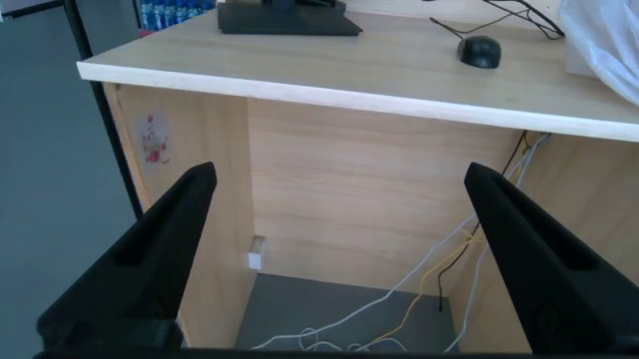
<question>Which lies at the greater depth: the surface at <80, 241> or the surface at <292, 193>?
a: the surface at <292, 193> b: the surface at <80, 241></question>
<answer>b</answer>
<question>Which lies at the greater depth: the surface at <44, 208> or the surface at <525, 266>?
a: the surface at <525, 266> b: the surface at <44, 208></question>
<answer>b</answer>
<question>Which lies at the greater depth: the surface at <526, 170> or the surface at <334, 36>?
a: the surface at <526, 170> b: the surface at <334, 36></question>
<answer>a</answer>
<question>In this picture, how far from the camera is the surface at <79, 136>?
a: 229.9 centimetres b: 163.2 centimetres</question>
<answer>b</answer>
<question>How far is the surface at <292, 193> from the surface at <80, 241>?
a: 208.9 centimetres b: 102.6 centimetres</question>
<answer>b</answer>
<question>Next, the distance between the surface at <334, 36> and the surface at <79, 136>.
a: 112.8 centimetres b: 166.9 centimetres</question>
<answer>b</answer>
